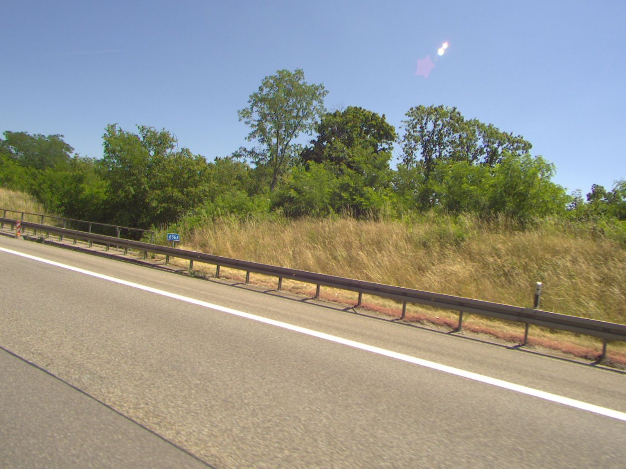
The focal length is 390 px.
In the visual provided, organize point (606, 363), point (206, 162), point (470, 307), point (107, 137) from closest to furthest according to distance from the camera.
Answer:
point (606, 363) → point (470, 307) → point (107, 137) → point (206, 162)

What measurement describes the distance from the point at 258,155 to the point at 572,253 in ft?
76.4

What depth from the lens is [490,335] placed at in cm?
843

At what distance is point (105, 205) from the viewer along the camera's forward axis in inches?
1401

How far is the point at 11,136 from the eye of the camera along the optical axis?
5568 cm

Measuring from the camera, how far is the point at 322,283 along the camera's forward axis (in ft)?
34.6

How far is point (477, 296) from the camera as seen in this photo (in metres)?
10.4

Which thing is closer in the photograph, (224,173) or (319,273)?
(319,273)

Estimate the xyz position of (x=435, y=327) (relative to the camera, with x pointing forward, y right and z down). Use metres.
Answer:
(8.89, 2.85, 2.09)

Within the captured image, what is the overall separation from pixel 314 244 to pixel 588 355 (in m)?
9.53

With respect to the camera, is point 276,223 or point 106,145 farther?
point 106,145

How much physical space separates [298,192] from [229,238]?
5.13 meters

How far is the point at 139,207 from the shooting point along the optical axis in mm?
35720

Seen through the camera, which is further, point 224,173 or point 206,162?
point 206,162

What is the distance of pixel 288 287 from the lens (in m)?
12.1

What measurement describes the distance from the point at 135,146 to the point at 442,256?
29.9 meters

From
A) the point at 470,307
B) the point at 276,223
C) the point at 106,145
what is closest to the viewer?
the point at 470,307

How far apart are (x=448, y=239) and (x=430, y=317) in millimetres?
4589

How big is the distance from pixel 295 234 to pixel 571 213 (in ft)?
46.6

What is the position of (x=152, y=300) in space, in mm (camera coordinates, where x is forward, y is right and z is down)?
(7949, -3285, 1302)

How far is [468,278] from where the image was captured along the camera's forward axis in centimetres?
1080

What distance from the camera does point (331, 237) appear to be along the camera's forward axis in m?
15.3

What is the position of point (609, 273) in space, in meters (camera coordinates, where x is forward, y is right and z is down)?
(10.25, 8.04, 1.03)
